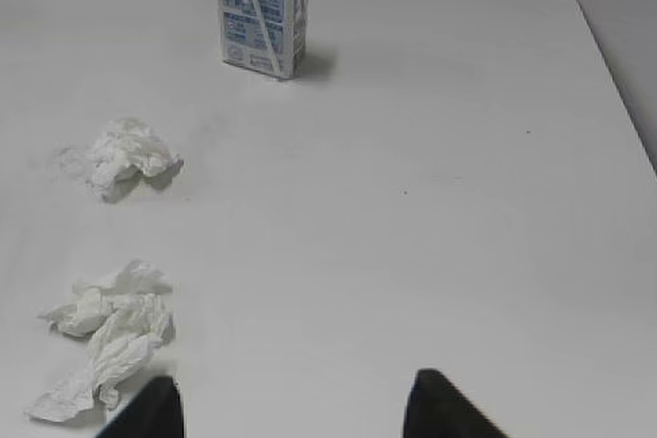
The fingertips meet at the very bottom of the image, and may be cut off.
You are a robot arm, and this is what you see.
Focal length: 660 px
What's the distance from my viewpoint to the waste paper at pixel [110, 335]?
~36.7 cm.
Give the lateral move that would center the gripper on the waste paper at pixel [110, 335].
Left by 10.0 cm.
